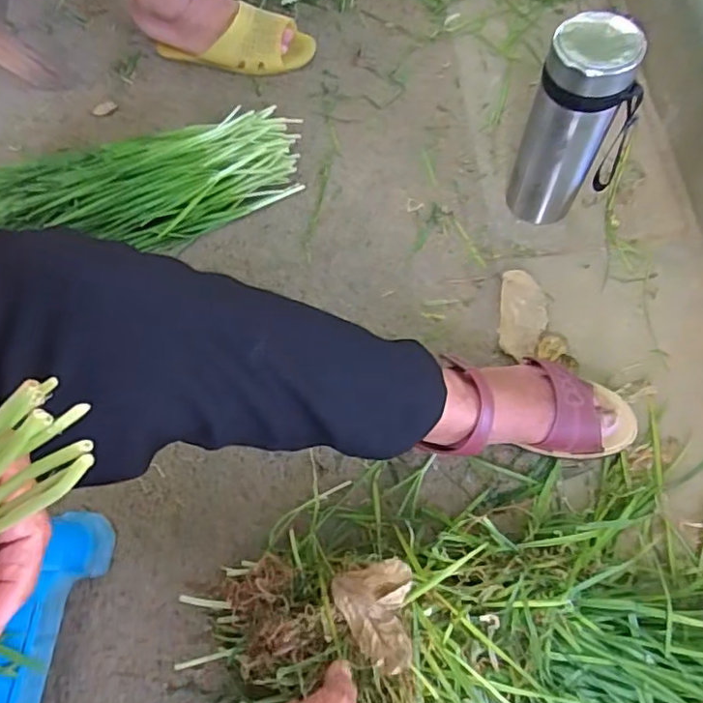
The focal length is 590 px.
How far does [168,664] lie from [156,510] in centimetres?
15.1

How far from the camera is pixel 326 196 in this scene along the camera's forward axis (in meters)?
0.78

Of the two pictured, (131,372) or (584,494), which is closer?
(131,372)

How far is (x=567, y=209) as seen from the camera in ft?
2.41

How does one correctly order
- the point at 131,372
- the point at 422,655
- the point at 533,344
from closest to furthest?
the point at 131,372
the point at 422,655
the point at 533,344

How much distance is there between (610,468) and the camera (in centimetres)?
61.7

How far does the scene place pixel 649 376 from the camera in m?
0.66

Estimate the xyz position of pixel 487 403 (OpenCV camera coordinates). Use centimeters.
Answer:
(13.2, 5.0, 57.2)

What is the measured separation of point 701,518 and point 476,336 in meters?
0.30

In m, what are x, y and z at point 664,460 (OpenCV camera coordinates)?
(0.328, 0.114, 0.619)

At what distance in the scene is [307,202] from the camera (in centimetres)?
78.2

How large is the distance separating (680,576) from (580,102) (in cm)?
47.0

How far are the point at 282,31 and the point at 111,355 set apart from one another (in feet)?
2.42

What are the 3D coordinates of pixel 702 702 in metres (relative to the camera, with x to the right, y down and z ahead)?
(0.309, 0.308, 0.520)

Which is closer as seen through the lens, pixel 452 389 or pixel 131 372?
pixel 131 372

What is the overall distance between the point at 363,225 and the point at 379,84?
24.9 centimetres

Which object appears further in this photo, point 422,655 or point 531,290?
point 531,290

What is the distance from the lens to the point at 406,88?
2.794ft

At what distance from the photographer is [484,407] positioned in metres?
0.57

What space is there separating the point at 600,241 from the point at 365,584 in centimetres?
50.0

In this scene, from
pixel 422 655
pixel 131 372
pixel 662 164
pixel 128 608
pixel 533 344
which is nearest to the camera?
pixel 131 372

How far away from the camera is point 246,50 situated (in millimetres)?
856

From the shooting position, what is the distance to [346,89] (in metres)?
0.85
